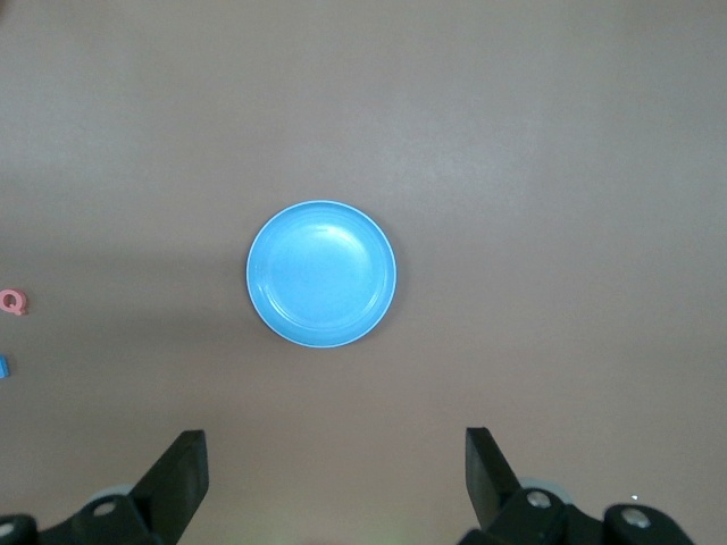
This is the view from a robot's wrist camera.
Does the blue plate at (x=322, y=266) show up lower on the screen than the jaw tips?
No
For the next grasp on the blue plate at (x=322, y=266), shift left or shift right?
Left
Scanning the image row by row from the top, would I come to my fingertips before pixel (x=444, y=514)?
Yes
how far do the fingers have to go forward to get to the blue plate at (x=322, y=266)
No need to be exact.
Approx. 44 centimeters
